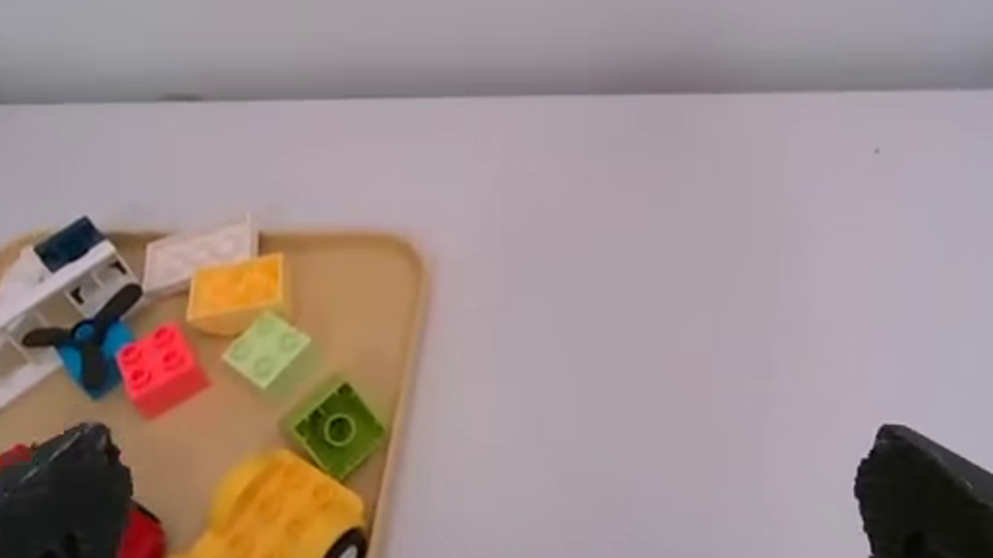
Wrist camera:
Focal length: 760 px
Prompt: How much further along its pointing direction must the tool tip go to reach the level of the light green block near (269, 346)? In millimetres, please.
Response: 221 mm

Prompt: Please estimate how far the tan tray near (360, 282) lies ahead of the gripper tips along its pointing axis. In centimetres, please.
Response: 27.1 cm

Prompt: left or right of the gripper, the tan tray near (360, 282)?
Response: left

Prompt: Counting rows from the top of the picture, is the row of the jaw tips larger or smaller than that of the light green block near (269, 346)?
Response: larger

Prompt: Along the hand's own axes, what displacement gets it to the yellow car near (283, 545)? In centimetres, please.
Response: left by 7.7 cm, down by 17.7 cm and forward by 13.0 cm

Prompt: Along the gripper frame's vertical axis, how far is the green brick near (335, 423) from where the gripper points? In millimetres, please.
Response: down by 166 mm

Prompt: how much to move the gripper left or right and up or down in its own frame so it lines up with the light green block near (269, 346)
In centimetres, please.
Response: left by 10.2 cm and down by 15.0 cm

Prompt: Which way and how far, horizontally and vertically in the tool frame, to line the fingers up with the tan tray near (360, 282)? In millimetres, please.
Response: left by 66 mm and down by 147 mm

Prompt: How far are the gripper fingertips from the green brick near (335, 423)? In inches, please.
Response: 10.1 in

